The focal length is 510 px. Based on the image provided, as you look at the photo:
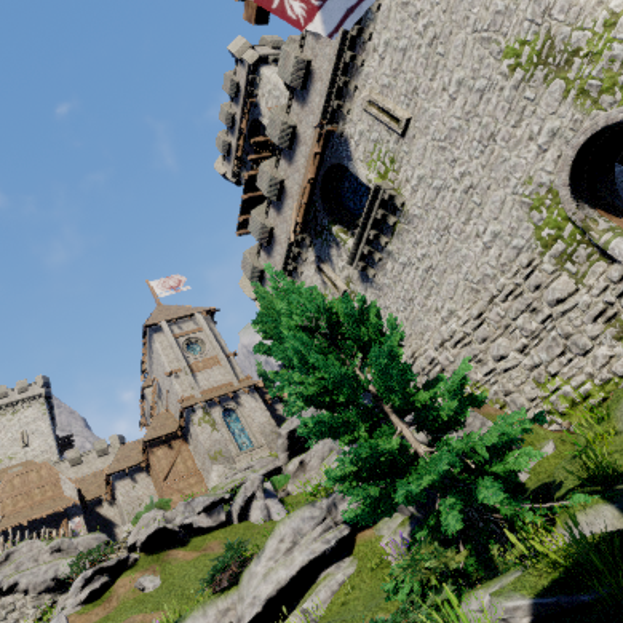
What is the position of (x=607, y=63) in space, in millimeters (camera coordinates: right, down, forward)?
(7150, -6195, 13329)

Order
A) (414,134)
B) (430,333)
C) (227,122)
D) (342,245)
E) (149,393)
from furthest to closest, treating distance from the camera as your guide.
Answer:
(149,393)
(227,122)
(342,245)
(430,333)
(414,134)

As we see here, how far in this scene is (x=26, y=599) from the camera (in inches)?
1041

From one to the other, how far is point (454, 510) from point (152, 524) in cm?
2047

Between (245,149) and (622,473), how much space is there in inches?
1401

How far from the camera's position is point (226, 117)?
3918 centimetres

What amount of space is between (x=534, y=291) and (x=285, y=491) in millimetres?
22240

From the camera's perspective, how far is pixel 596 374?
49.5 ft

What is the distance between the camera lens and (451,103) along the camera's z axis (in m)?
17.1

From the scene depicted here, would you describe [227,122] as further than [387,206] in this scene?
Yes

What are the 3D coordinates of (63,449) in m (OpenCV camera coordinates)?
(-33.97, 18.62, 67.13)

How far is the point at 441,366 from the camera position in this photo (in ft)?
64.9

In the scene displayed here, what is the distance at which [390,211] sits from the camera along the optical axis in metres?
20.7

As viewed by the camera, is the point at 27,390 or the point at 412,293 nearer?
the point at 412,293

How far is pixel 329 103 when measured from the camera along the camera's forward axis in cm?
2146

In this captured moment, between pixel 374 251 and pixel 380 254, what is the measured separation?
11.9 inches

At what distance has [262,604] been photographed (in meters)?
14.0

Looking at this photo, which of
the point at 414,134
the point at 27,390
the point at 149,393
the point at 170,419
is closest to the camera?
the point at 414,134

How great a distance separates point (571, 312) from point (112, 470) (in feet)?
119

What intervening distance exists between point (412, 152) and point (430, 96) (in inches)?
80.4

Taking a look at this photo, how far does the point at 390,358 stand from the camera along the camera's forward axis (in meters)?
10.4

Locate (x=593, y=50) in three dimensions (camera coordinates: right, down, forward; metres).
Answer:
(6.93, -6.62, 13.48)

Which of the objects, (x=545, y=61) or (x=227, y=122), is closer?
(x=545, y=61)
